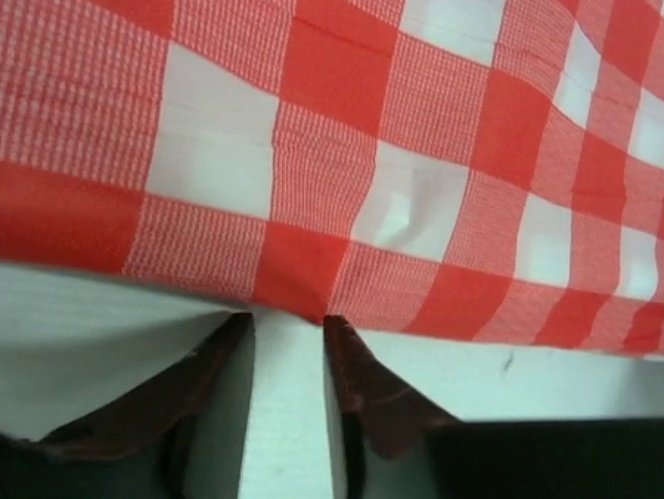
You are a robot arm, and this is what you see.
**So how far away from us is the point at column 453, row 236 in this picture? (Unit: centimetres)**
About 16.6 cm from the camera.

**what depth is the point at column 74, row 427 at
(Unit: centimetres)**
That's 7.6 cm.

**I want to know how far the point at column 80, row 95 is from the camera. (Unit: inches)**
I'd estimate 3.5 in.

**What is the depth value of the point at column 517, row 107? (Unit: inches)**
I'd say 6.9 in.

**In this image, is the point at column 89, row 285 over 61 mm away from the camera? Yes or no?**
yes

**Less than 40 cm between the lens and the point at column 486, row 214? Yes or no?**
yes

